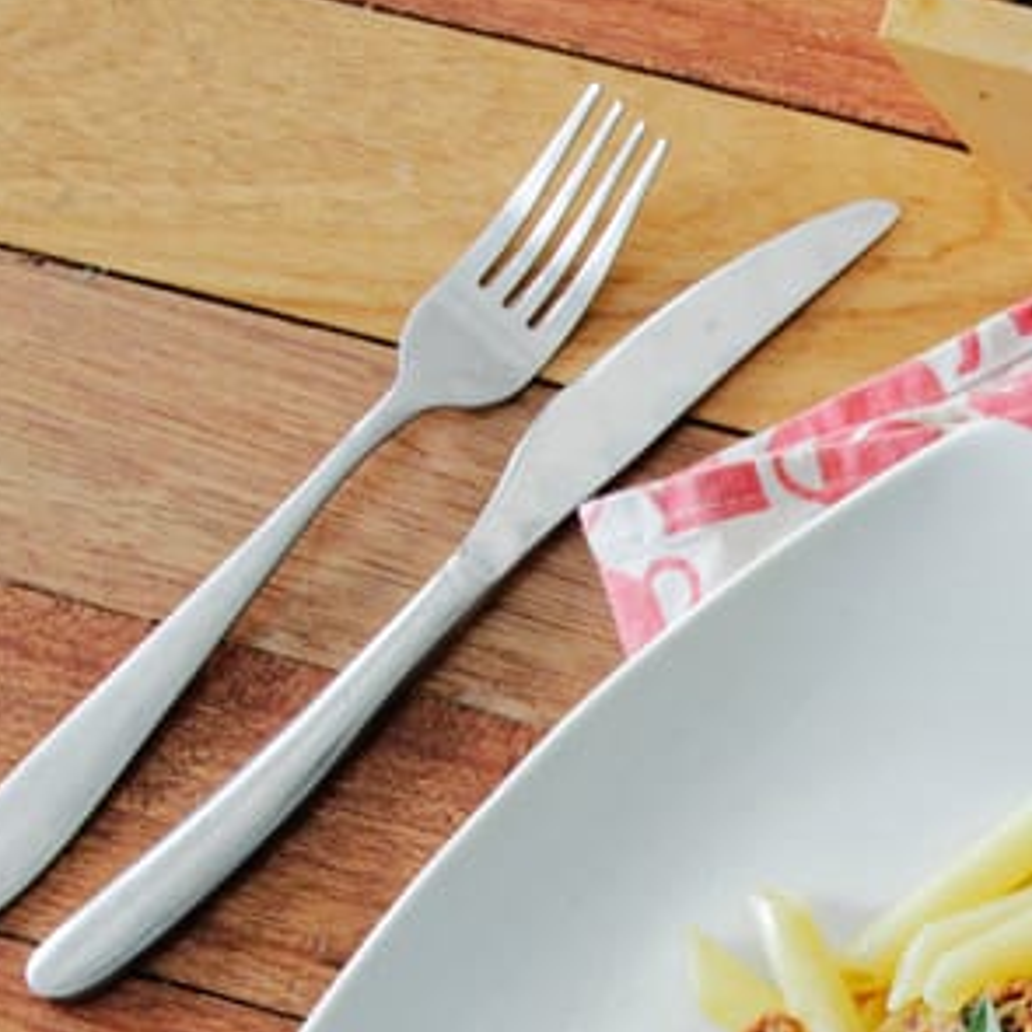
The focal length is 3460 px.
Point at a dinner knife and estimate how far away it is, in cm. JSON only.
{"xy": [467, 578], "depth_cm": 73.1}
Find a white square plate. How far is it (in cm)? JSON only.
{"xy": [841, 816], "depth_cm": 70.5}
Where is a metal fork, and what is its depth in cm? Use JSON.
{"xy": [432, 372], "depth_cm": 74.2}
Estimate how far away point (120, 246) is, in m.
0.76
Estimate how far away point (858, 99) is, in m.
0.76
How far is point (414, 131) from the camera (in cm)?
76.0
